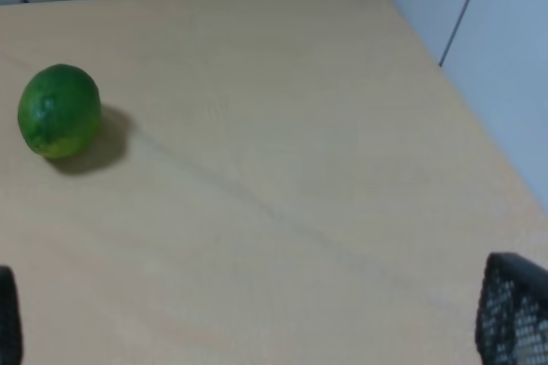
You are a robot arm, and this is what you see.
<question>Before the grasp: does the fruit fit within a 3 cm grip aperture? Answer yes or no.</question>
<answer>No</answer>
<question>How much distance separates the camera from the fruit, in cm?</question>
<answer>46.7 cm</answer>
